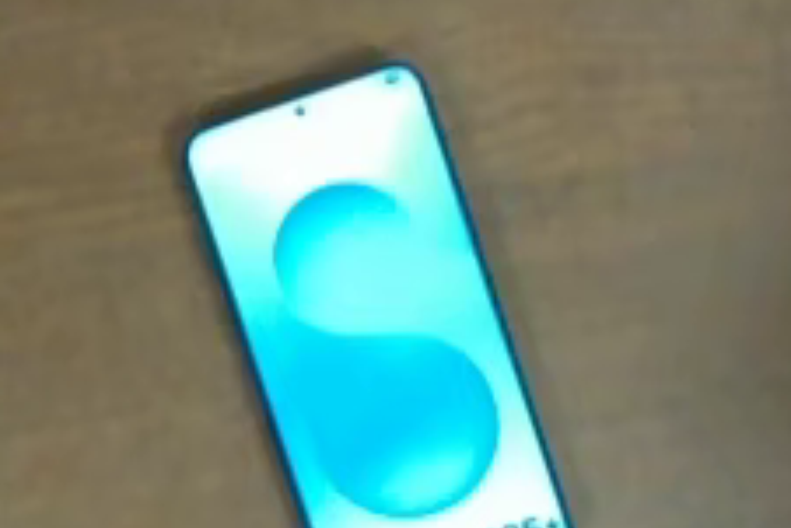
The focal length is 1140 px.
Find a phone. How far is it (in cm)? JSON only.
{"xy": [323, 176], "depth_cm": 33.8}
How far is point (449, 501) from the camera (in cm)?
33.9
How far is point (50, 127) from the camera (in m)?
0.35
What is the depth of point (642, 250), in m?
0.35
